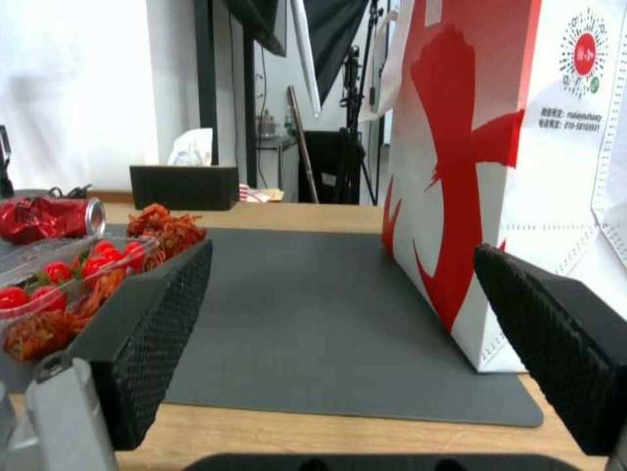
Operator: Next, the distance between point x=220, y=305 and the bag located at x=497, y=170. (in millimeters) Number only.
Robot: 293
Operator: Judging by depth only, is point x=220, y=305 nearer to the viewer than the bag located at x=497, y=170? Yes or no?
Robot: No.
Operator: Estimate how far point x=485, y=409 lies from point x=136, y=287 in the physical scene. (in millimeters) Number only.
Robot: 239
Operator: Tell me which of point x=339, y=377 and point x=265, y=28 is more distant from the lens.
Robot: point x=265, y=28
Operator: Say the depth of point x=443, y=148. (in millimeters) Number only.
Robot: 297
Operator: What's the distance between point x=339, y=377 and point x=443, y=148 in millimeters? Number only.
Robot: 184
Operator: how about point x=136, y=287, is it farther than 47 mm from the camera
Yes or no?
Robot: Yes.
